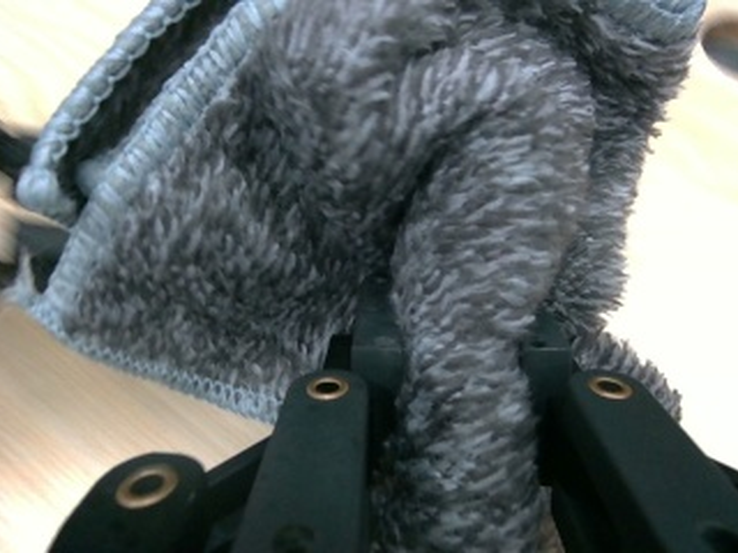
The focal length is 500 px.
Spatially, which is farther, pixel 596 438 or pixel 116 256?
pixel 116 256

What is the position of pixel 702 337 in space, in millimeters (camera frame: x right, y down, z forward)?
(134, 25, 194)

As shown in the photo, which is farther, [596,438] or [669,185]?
[669,185]

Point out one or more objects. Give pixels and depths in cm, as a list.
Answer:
- grey fleecy cloth (370,173): 8.1 cm

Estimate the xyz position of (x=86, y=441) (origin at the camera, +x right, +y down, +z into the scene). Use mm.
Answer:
(-99, 58, 180)

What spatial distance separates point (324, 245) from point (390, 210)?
16mm

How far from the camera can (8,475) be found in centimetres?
17.6

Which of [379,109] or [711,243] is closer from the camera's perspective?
[379,109]

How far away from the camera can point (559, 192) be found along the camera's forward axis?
0.076 m

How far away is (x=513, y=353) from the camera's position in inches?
2.98

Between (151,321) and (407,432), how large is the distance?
54mm

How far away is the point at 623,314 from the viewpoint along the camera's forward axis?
19.8 cm

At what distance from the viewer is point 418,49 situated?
0.076 metres

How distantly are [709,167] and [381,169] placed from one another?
0.220 metres

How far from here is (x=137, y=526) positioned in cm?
5.3

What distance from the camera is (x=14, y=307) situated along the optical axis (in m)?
0.200

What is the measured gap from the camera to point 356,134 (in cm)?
7.8

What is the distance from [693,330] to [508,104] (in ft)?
0.555
